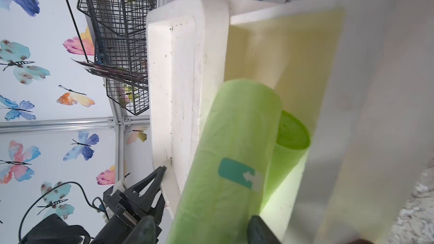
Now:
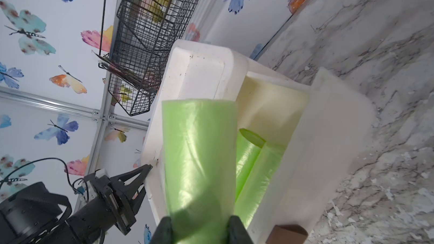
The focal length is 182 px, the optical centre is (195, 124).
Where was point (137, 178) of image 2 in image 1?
[152, 185]
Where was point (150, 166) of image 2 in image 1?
[164, 168]
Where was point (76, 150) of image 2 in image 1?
[102, 161]
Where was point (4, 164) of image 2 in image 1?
[45, 190]
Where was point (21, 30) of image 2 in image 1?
[11, 62]
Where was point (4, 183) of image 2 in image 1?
[50, 208]
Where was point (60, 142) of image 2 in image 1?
[86, 158]
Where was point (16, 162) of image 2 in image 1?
[55, 186]
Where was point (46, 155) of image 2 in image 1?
[78, 173]
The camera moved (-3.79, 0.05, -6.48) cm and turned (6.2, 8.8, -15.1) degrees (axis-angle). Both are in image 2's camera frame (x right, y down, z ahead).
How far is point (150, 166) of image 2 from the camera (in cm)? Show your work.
In image 1: (164, 168)
Lens distortion: small
With the camera's turn undone = (164, 168) rotated by (-6.2, -8.8, 15.1) degrees = (119, 177)
Shift in x = 119 − 150 = -31 px
Pixels from centre = 119 − 195 = -76 px
Depth = (focal length × move right − pixels from centre × move ahead) ÷ shift = (182 × (-3.79) − (-76) × (-6.48)) ÷ (-31) = (-689.78 − 492.48) ÷ (-31) = -1182.26 ÷ (-31) = 38.1 cm
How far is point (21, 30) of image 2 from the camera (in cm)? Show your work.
In image 1: (11, 62)
Lens distortion: small, but non-square pixels can throw off triangulation
Estimated depth ≈ 49.2 cm
